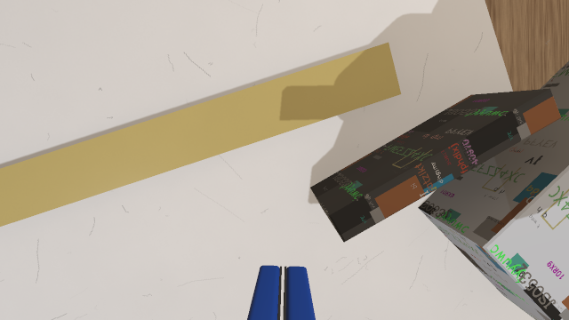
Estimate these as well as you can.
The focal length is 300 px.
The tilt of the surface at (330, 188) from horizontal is 90 degrees.
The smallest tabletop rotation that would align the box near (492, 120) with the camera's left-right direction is 30 degrees.
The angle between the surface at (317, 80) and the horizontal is 0 degrees.
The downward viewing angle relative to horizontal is 80 degrees.
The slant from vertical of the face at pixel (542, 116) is 90 degrees.
